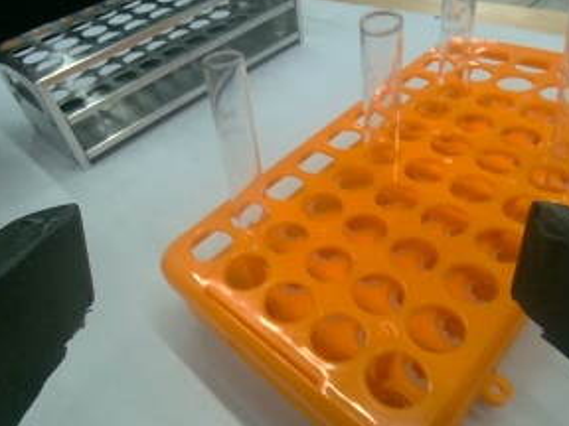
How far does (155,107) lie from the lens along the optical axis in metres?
0.34

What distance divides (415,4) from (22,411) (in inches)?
21.94

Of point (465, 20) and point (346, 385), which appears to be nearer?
point (346, 385)

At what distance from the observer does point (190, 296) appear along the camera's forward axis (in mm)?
166

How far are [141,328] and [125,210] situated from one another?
3.77 inches

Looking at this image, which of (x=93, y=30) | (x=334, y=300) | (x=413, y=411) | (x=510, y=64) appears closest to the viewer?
(x=413, y=411)

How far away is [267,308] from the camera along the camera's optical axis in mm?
154

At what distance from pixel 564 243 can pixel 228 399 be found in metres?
0.15

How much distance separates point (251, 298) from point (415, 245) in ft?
0.22

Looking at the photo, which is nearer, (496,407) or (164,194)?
(496,407)

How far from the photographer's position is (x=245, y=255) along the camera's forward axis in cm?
17.3

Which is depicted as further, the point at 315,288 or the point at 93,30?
the point at 93,30

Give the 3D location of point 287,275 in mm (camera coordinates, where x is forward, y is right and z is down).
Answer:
(162, 1, 24)

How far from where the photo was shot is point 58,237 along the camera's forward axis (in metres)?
0.08

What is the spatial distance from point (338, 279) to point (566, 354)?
9.1 centimetres

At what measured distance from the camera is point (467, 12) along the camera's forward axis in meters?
0.20

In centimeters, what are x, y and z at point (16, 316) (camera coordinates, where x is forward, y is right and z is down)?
(6.5, -4.2, 1.6)

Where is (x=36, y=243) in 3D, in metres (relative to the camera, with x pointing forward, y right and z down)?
(0.071, -0.042, 0.005)

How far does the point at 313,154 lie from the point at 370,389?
12.0 centimetres

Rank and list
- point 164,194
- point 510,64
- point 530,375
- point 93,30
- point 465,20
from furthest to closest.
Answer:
point 93,30 → point 164,194 → point 510,64 → point 465,20 → point 530,375

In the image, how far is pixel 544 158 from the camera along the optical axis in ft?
0.62

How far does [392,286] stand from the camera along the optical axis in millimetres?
157

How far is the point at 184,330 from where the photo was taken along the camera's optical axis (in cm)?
20.8
